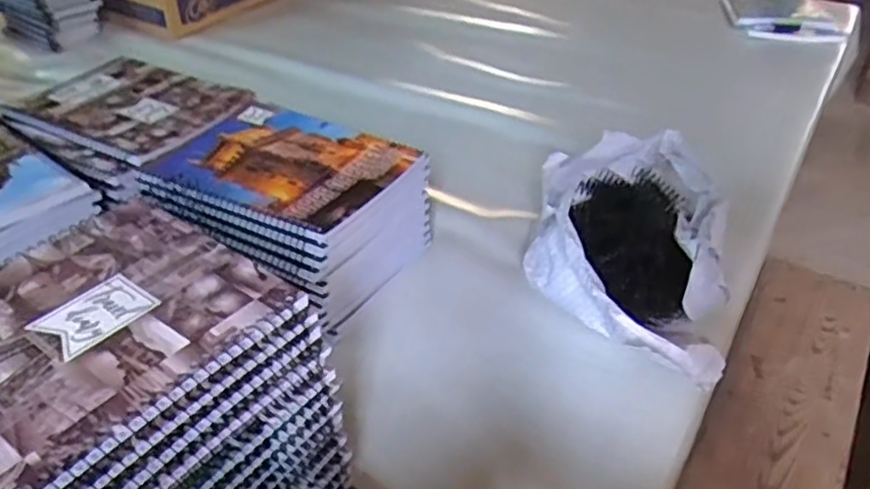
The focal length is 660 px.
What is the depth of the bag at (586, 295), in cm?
56.7
